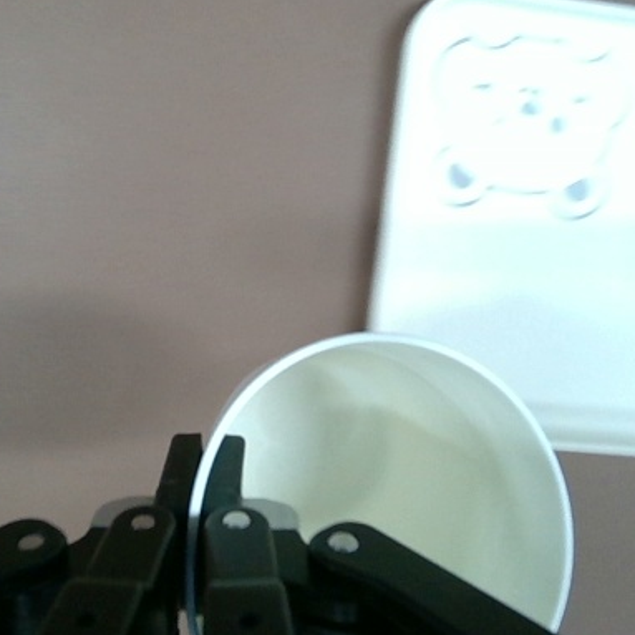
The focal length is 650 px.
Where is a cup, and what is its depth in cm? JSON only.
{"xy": [385, 431], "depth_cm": 19.6}
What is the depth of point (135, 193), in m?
0.309
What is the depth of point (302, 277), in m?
0.318
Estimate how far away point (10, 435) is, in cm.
31.3
